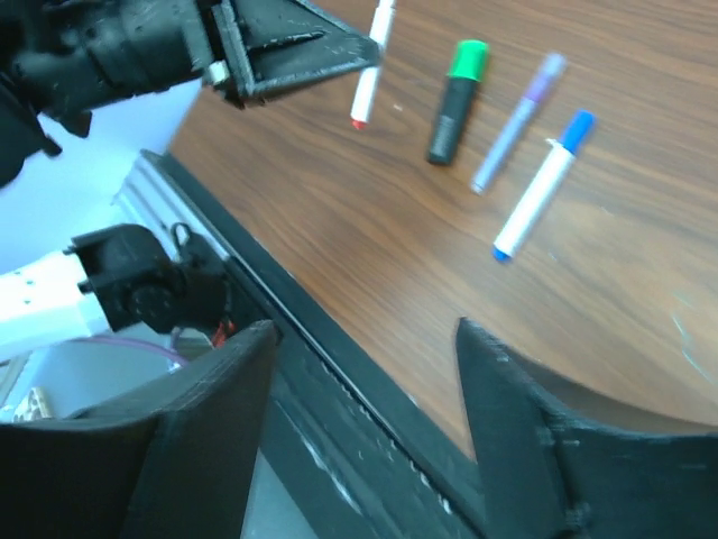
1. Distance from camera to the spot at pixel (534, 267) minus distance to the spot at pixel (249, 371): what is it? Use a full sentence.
Relative to the camera, the spot at pixel (534, 267) is deeper than the spot at pixel (249, 371) by 21.0cm.
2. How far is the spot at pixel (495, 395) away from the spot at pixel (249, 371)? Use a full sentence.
The Euclidean distance from the spot at pixel (495, 395) to the spot at pixel (249, 371) measures 6.3cm.
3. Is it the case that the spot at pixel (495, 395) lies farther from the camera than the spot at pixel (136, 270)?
No.
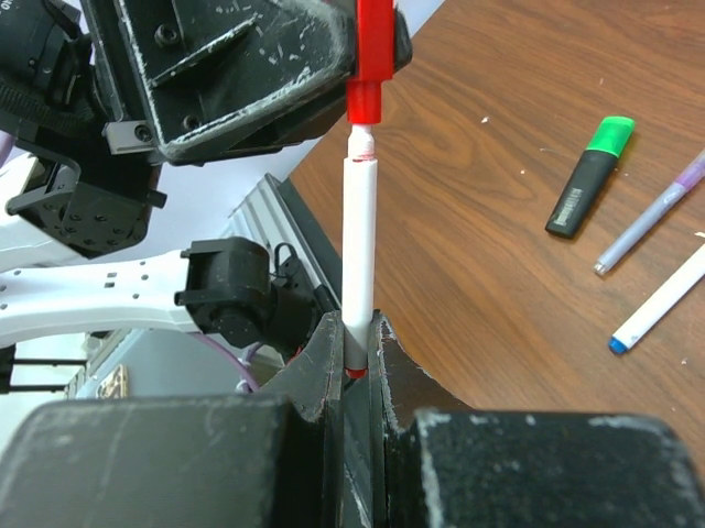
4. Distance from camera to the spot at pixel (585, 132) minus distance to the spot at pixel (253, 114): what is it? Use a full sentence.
Relative to the camera, the spot at pixel (585, 132) is deeper than the spot at pixel (253, 114) by 25.3cm.
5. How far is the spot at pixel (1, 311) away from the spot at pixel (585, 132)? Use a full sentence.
The Euclidean distance from the spot at pixel (1, 311) to the spot at pixel (585, 132) measures 51.8cm.
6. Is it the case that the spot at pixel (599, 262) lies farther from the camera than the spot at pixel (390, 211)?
No.
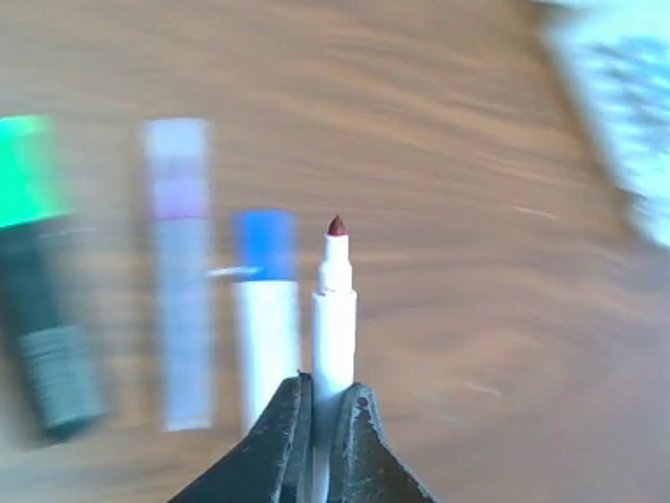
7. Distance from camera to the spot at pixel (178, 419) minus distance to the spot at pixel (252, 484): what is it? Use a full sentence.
Relative to the camera, the spot at pixel (178, 419) is deeper than the spot at pixel (252, 484) by 18.2cm.
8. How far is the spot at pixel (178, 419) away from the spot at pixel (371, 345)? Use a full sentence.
The Euclidean distance from the spot at pixel (178, 419) to the spot at pixel (371, 345) measures 12.4cm.
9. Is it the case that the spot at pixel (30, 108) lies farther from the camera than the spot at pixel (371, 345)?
No.
